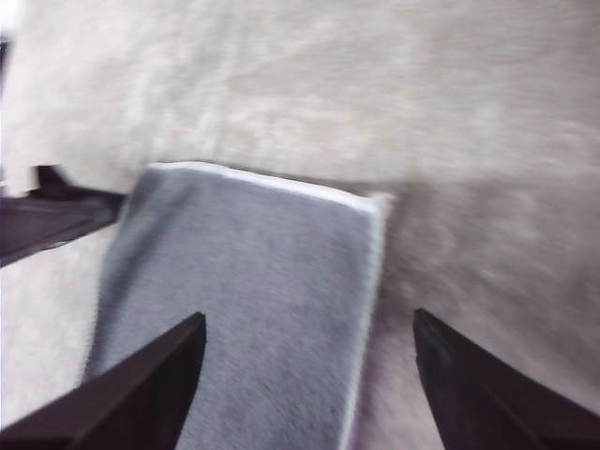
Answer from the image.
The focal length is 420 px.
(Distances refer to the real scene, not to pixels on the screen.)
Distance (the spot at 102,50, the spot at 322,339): 38.7 cm
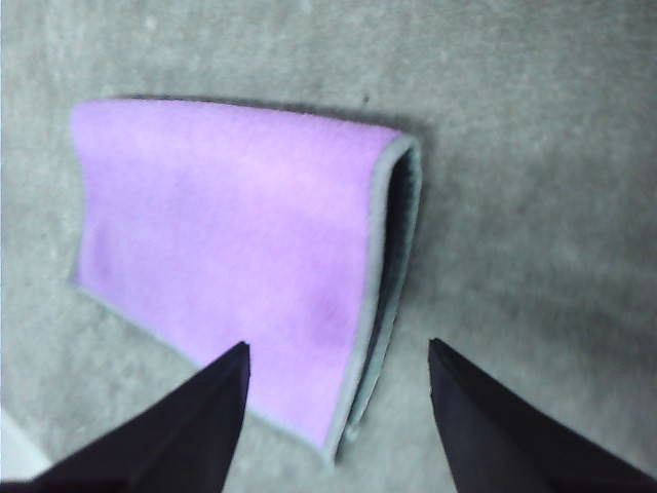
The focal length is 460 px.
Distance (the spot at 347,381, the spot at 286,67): 13.6 cm
